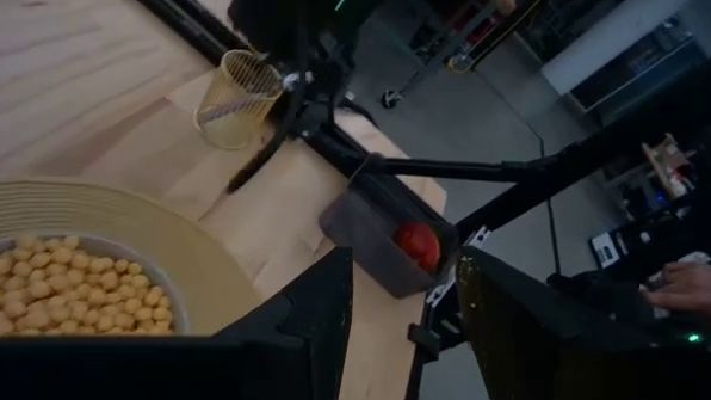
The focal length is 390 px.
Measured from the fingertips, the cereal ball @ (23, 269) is 295 mm away.
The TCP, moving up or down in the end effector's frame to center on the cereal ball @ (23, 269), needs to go 81 mm down.
